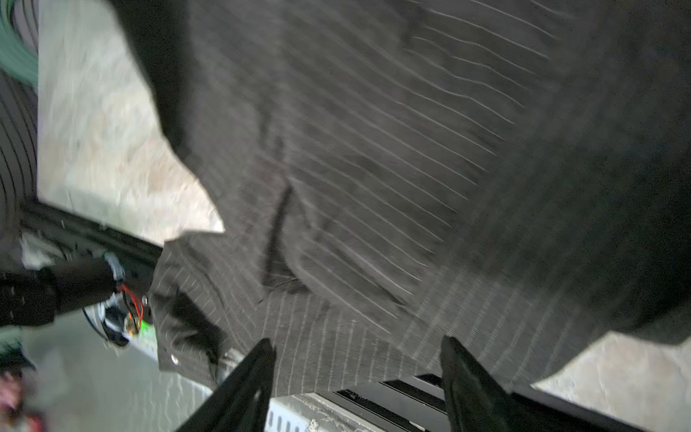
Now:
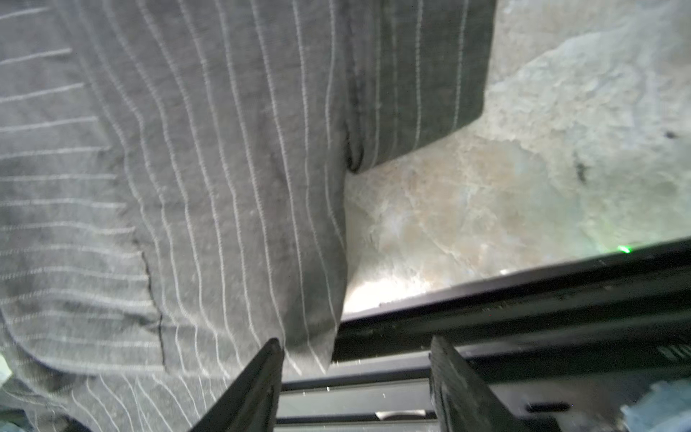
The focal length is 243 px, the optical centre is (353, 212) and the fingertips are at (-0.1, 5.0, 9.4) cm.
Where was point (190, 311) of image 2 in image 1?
[443, 319]
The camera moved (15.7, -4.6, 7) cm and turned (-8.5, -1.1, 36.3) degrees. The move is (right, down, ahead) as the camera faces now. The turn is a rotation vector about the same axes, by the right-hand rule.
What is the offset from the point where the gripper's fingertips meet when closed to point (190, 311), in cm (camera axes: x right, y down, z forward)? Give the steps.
In image 1: (443, 319)
Lens distortion: small
With the camera's turn undone = (443, 319) rotated by (8.5, 1.1, -36.3) degrees = (479, 209)
Parallax in x = 479 - 190 = 289 px
Pixels from centre = 479 - 353 = 126 px
Depth = (focal length · move right - pixels from centre · move ahead) / parallax = (243 · 15.7 - 126 · 7) / 289 = (3815.1 - 882) / 289 = 2933.1 / 289 = 10.1 cm
Right of the camera ≈ -6.8 cm
Down from the camera ≈ 3.9 cm
Offset = (right, down, depth) - fingertips = (-6.8, 3.9, 10.1) - (-0.1, 5.0, 9.4) = (-6.7, -1.1, 0.7) cm
Between the fingers? no
